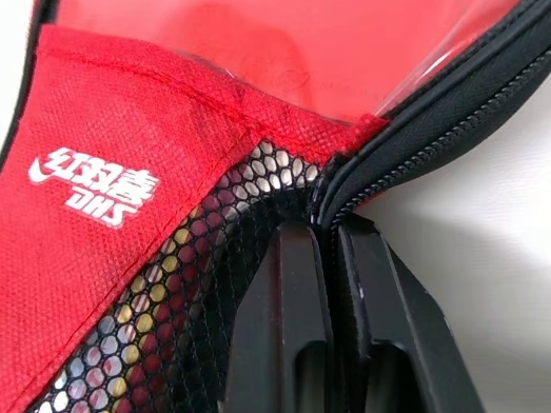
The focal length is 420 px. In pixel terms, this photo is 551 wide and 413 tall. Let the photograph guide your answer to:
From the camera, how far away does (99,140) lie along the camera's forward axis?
0.373 feet

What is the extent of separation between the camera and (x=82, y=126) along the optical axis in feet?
0.388

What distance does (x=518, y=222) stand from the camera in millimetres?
112

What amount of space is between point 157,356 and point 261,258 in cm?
3.1

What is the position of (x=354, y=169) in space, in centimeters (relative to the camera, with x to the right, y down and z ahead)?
(1.6, -0.8, 8.2)

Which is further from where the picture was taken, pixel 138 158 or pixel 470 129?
pixel 138 158

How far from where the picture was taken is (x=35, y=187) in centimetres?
11.7

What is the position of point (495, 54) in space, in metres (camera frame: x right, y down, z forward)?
(0.040, -0.028, 0.073)

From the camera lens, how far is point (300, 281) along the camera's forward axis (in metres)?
0.068

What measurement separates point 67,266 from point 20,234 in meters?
0.022

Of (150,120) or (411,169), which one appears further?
(150,120)

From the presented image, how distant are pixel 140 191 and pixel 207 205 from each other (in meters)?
0.018

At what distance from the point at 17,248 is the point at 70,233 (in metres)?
0.018

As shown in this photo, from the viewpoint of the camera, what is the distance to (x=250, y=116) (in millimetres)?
102

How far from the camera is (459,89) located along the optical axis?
0.074 m

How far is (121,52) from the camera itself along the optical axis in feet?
0.403

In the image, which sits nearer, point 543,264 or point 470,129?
point 470,129

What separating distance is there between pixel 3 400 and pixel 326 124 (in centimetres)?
9.5

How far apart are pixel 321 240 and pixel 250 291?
0.88 inches

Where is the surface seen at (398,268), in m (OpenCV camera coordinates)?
(0.021, 0.011, 0.071)

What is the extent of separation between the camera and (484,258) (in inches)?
4.37
